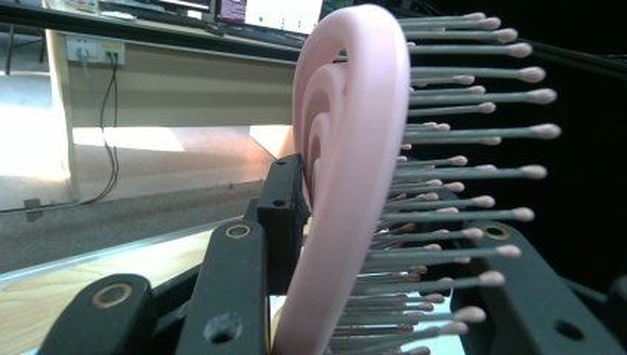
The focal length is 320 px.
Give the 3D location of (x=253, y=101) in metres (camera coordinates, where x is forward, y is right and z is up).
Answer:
(1.643, -0.306, 0.390)

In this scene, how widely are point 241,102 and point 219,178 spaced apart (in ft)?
1.448

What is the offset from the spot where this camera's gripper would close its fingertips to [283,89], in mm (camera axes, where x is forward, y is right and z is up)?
(1598, -171, 471)

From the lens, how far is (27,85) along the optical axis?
7.066 feet

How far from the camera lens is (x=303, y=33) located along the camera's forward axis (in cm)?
191.3

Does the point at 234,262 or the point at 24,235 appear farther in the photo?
the point at 24,235

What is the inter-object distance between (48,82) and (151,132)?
49.07 inches

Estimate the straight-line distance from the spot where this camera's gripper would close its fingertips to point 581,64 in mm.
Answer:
1108

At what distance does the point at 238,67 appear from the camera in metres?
1.497

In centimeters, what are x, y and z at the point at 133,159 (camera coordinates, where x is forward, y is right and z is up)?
(165.3, -93.0, 9.6)

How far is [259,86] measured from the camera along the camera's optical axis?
162.0 centimetres

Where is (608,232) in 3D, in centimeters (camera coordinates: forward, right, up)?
(88.0, 81.5, -15.3)

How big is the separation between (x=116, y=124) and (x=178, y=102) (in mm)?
264

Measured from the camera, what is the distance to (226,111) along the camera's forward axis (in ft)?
5.209

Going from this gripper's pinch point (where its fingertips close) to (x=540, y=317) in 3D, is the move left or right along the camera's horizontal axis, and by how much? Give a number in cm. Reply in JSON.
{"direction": "right", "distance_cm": 2.8}

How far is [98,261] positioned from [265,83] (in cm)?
137.9

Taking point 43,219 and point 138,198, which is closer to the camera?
point 43,219

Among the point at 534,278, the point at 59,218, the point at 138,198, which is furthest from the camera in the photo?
the point at 138,198

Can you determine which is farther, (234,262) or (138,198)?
(138,198)

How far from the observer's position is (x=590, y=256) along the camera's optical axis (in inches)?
36.17

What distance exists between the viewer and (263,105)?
1.696 m

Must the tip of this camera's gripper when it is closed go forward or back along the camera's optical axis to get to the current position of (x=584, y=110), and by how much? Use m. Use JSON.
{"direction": "forward", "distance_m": 0.791}

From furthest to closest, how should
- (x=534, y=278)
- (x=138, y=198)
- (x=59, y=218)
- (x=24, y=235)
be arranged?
(x=138, y=198) → (x=59, y=218) → (x=24, y=235) → (x=534, y=278)

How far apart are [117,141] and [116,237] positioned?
454 millimetres

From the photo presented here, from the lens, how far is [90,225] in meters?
1.267

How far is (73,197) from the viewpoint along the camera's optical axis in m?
1.371

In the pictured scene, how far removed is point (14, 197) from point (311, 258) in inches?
68.41
